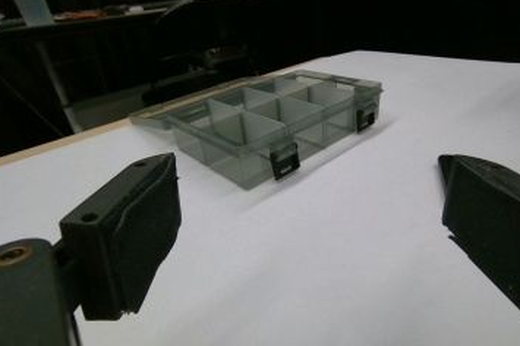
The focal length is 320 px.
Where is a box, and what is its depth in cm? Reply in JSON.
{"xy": [254, 123], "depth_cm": 29.5}
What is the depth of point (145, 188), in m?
0.080
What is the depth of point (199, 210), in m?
0.243
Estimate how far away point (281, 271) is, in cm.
18.4
